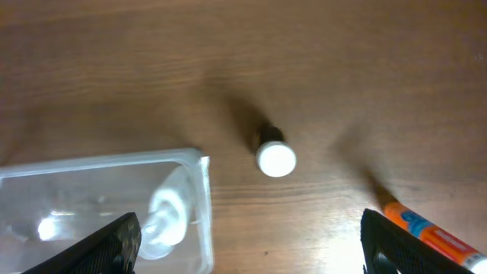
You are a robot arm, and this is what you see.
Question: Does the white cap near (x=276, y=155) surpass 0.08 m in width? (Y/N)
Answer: N

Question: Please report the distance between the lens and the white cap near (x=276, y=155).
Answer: 0.219 m

